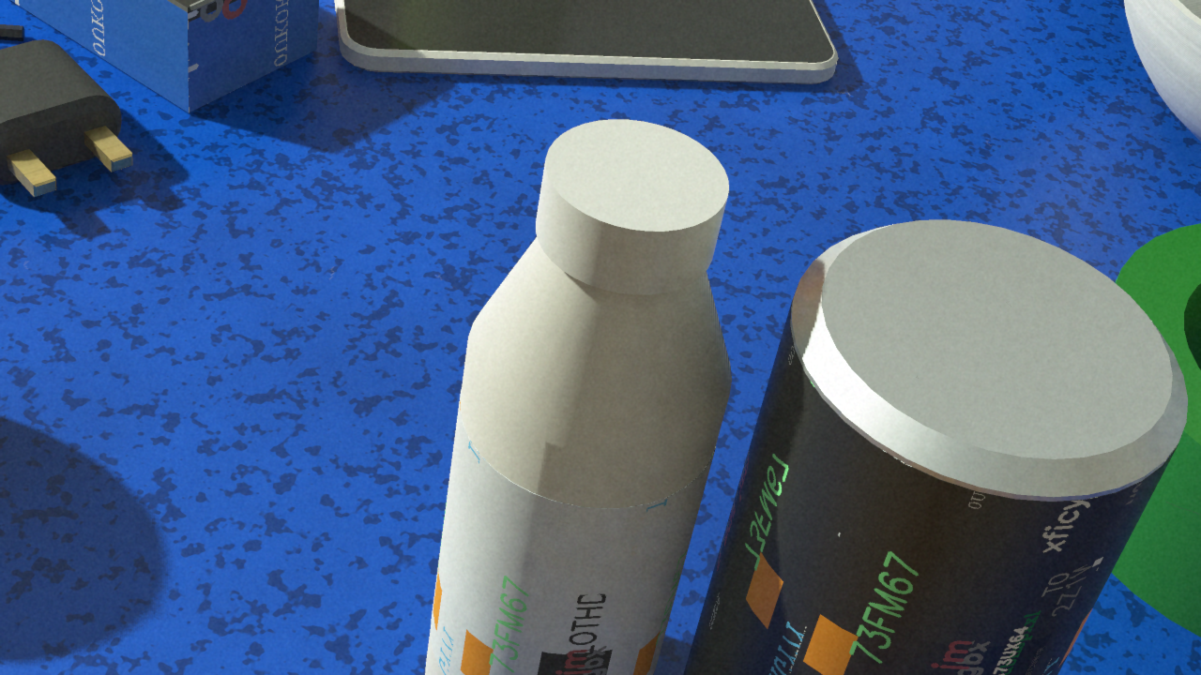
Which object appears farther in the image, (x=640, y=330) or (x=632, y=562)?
(x=632, y=562)

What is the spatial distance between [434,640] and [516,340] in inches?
3.38

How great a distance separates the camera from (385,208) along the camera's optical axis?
0.48m

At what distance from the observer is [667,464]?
0.29 metres

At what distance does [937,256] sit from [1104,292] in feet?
0.10

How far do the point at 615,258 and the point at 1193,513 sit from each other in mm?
184

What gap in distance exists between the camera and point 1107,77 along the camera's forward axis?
590 mm

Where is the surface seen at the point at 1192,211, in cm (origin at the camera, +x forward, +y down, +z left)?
(53.6, -3.9, -18.4)

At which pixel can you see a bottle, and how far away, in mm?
(587, 416), 285 mm

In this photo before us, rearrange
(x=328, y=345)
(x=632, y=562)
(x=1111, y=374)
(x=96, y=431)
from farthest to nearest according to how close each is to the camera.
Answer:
(x=328, y=345) → (x=96, y=431) → (x=632, y=562) → (x=1111, y=374)

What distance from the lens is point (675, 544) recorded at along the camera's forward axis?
1.031ft

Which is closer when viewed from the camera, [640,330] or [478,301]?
[640,330]

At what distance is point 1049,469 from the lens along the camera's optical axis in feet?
0.85

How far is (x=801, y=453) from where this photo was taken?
27.8 centimetres

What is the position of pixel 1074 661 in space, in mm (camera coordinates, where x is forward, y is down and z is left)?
(391, 74, -108)

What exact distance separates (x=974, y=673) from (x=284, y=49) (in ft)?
1.03

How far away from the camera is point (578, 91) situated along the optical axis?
0.54 meters

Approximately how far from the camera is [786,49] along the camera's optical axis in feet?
1.83
